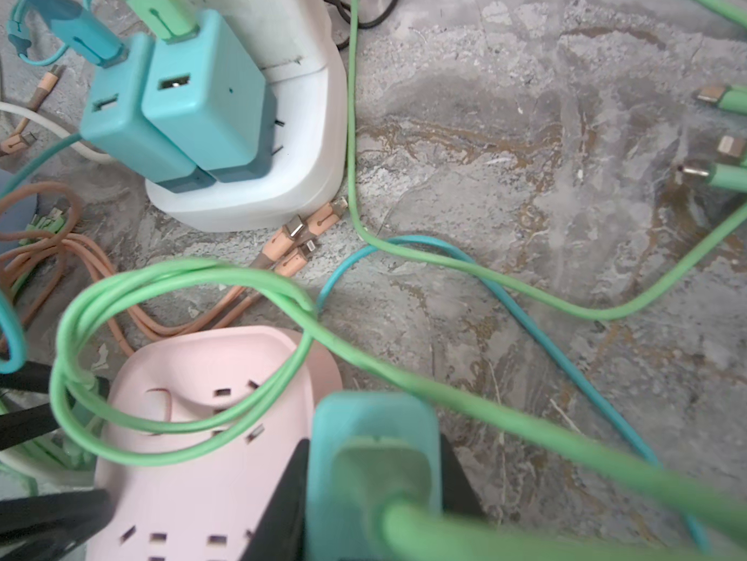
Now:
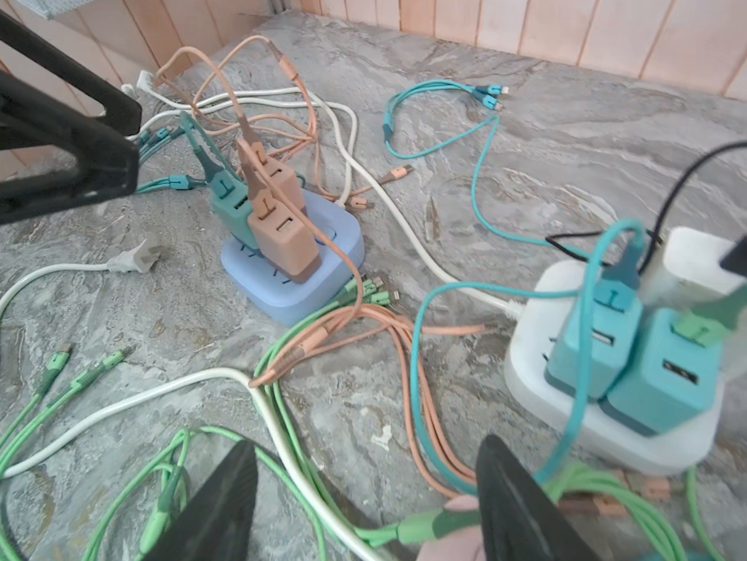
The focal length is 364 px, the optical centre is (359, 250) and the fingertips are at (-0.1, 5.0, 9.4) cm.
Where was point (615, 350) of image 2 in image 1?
[120, 107]
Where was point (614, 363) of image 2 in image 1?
[121, 121]
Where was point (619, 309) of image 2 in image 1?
[116, 59]
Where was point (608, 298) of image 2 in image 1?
[95, 55]
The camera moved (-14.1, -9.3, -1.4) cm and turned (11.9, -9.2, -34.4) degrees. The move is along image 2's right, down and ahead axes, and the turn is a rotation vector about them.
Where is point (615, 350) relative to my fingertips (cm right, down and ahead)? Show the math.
Same point in image 1: (120, 107)
Lens distortion: small
With the camera's turn undone = (120, 107) rotated by (-11.9, 9.2, 34.4) degrees = (290, 114)
Disparity in x = 290 - 615 = -325 px
Pixels from centre = 290 - 359 = -69 px
Depth = (focal length * move right - pixels from centre * move ahead) / disparity = (364 * (-14.1) - (-69) * (-1.4)) / (-325) = (-5132.4 - 96.6) / (-325) = -5229 / (-325) = 16.1 cm
Right of the camera ≈ 11.4 cm
Down from the camera ≈ 4.2 cm
Offset = (right, down, depth) - fingertips = (11.4, 4.2, 16.1) - (-0.1, 5.0, 9.4) = (11.5, -0.8, 6.7) cm
Between the fingers? no
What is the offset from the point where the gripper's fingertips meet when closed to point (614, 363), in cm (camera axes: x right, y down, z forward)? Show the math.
Same point in image 1: (121, 121)
Lens distortion: small
With the camera's turn undone = (121, 121) rotated by (-11.9, 9.2, 34.4) degrees = (284, 124)
Disparity in x = 284 - 614 = -330 px
Pixels from centre = 284 - 359 = -75 px
Depth = (focal length * move right - pixels from centre * move ahead) / disparity = (364 * (-14.1) - (-75) * (-1.4)) / (-330) = (-5132.4 - 105) / (-330) = -5237.4 / (-330) = 15.9 cm
Right of the camera ≈ 11.2 cm
Down from the camera ≈ 4.6 cm
Offset = (right, down, depth) - fingertips = (11.2, 4.6, 15.9) - (-0.1, 5.0, 9.4) = (11.3, -0.4, 6.5) cm
Between the fingers? no
